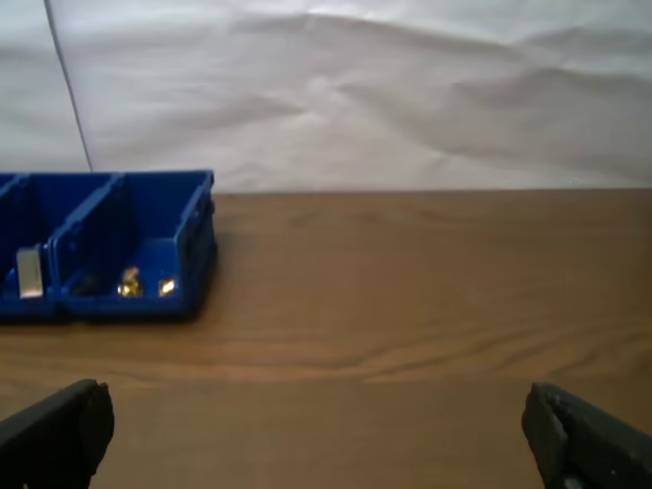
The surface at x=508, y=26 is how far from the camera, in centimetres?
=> About 51 centimetres from the camera.
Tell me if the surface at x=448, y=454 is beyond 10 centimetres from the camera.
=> yes
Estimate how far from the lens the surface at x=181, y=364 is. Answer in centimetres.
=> Somewhere near 34 centimetres.
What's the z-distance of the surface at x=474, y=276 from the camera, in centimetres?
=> The camera is 44 centimetres from the surface at x=474, y=276.
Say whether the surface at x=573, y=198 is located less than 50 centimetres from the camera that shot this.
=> no
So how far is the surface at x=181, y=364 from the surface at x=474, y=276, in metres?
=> Straight line: 0.29 metres.
